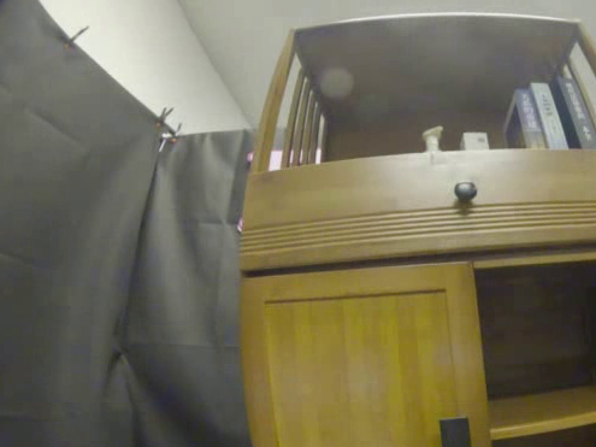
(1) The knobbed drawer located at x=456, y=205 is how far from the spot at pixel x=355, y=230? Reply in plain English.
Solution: I get 135 mm.
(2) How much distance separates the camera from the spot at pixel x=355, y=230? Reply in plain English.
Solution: 490 mm, roughly.
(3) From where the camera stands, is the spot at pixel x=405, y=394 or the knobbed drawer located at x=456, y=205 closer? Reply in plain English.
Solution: The spot at pixel x=405, y=394.
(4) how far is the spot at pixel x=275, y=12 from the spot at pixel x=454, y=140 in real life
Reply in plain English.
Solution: I get 1916 mm.
